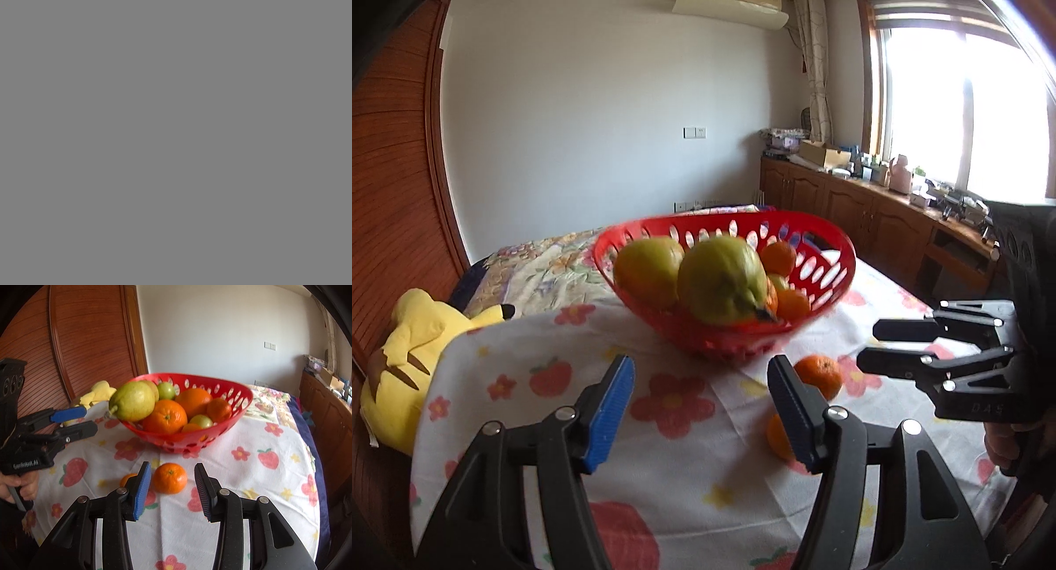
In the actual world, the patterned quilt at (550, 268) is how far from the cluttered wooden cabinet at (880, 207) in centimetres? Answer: It's about 159.3 cm.
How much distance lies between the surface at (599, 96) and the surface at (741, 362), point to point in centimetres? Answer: About 195.2 cm apart.
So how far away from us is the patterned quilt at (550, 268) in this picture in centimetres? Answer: Maybe 94.7 cm.
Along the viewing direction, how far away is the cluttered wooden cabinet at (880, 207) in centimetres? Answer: It's about 115.1 cm away.
